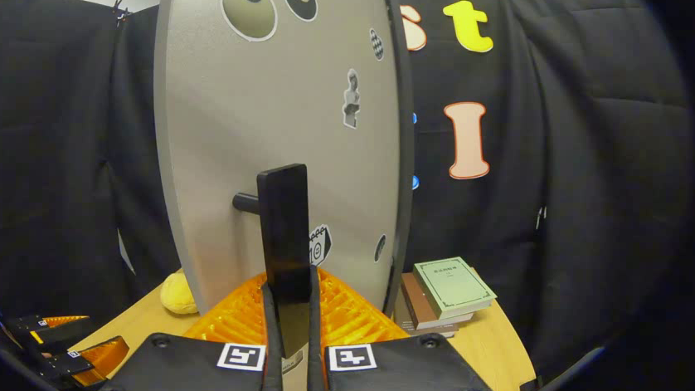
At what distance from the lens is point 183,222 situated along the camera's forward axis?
0.10 meters

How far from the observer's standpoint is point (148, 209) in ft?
2.37

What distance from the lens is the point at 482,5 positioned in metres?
0.74

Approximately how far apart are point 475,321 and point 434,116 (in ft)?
2.54

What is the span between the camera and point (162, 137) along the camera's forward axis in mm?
87

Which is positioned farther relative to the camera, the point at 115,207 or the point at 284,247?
the point at 115,207

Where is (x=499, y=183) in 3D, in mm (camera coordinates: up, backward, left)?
(32, -907, -596)

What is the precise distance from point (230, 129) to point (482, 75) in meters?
1.03

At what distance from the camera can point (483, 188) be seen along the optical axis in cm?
92.1

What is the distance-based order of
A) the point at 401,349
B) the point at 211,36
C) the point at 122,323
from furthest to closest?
the point at 122,323 > the point at 211,36 > the point at 401,349

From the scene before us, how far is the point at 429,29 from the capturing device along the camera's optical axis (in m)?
0.78

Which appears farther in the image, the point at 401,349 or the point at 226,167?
the point at 226,167

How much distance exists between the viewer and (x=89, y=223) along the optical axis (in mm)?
644

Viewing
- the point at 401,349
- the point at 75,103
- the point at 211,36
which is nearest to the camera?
the point at 401,349

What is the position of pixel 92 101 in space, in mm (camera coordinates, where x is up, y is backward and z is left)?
(381, -592, 968)

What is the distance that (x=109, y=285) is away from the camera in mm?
712

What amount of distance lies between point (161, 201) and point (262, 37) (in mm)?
852

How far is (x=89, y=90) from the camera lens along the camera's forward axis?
1.898ft

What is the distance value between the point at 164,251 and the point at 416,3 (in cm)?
143.0

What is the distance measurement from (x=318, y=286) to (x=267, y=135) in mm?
93

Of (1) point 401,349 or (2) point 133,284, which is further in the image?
(2) point 133,284

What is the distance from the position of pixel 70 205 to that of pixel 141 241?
1.214ft

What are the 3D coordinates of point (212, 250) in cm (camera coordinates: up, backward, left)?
(-3.2, -11.3, 6.3)
